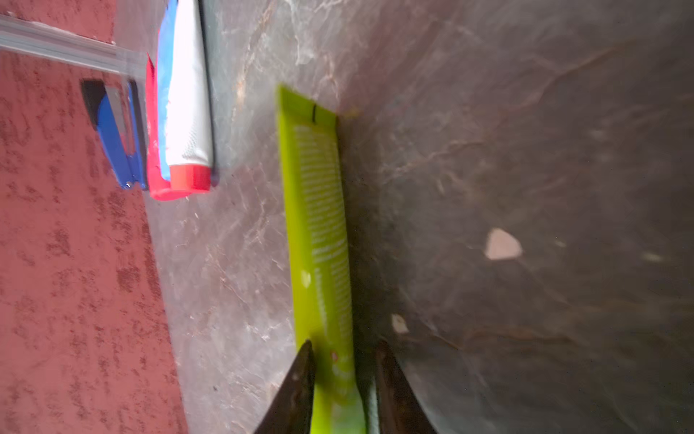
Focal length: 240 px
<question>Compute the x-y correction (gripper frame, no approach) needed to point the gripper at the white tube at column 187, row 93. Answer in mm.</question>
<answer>left by 115 millimetres, then up by 82 millimetres</answer>
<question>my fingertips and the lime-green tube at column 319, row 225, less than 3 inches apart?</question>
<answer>yes</answer>
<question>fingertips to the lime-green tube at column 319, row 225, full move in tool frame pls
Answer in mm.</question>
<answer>left by 9 millimetres, then up by 47 millimetres, then forward by 12 millimetres</answer>
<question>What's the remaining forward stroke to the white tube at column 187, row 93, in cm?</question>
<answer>roughly 13 centimetres</answer>
